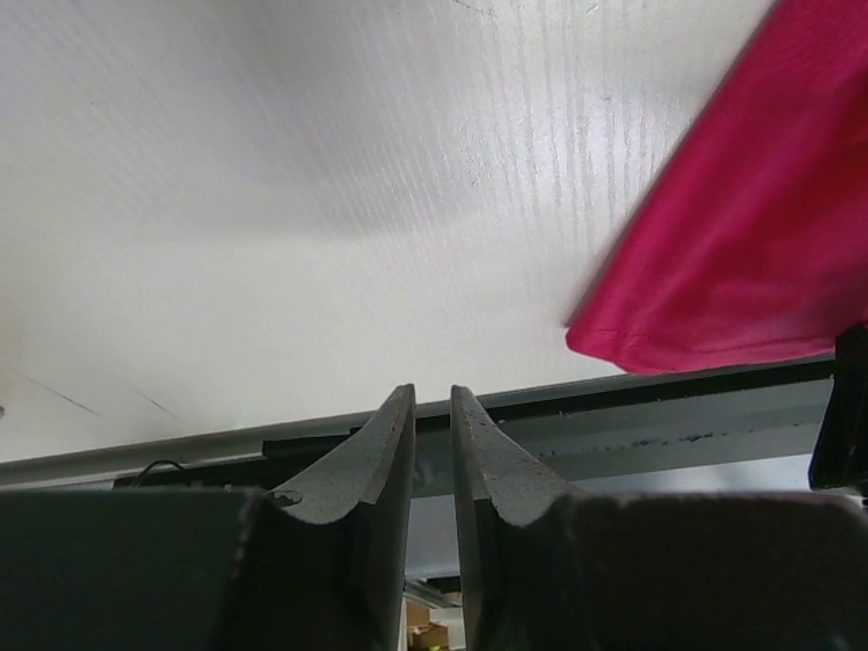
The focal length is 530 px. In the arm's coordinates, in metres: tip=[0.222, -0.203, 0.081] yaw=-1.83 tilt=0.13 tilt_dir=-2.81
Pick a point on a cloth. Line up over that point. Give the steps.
Cloth: pixel (739, 261)
Spot straight below the gripper: (417, 221)
Error right in the picture ≈ 0.115 m
Error up in the picture ≈ -0.011 m
Picture right, in the arm's axes = (cos(yaw), sin(yaw)) = (cos(-1.83), sin(-1.83)) = (-0.256, -0.967)
Picture up, in the arm's axes = (-sin(yaw), cos(yaw)) = (0.967, -0.256)
Move = error right × picture right + error up × picture up = 0.115 × (-0.256, -0.967) + (-0.011) × (0.967, -0.256) = (-0.040, -0.108) m
Target = tip + move = (0.222, -0.203) + (-0.040, -0.108) = (0.182, -0.311) m
Length of the move = √((-0.040)² + (-0.108)²) = 0.115 m
Lined up already (within 0.02 m)? 0.115 ≥ 0.02, so no
